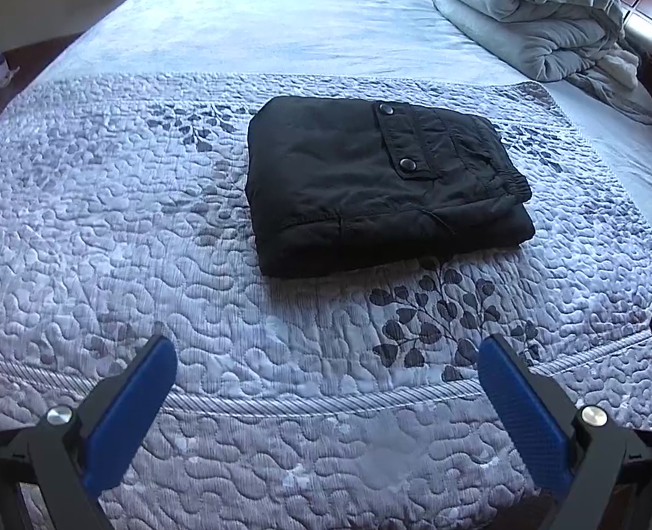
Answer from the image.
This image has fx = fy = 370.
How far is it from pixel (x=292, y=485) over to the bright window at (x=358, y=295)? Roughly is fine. I can't tell, because I don't see any bright window.
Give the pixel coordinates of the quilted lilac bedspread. (x=83, y=227)
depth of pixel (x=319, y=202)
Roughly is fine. 327 mm or so.
